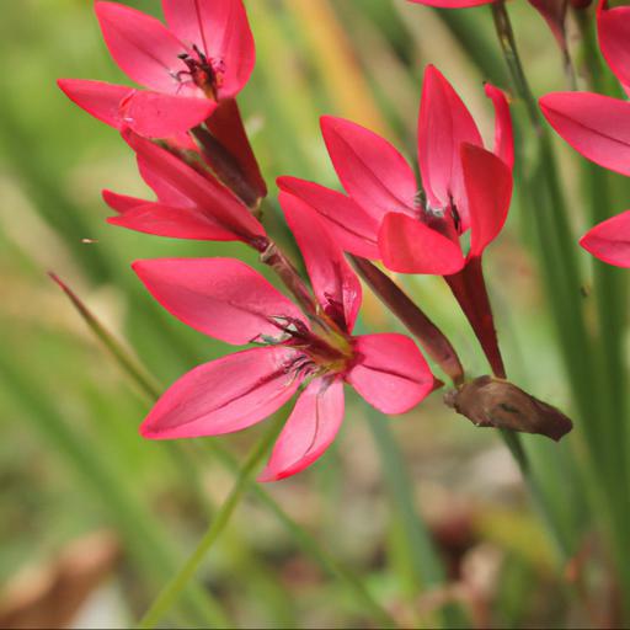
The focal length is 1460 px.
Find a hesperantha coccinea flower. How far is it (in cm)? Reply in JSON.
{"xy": [431, 209], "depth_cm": 23.9}
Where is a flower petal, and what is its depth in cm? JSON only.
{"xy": [217, 297], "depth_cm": 24.4}
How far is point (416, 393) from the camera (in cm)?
21.7
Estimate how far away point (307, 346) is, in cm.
24.6
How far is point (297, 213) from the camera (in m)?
0.232
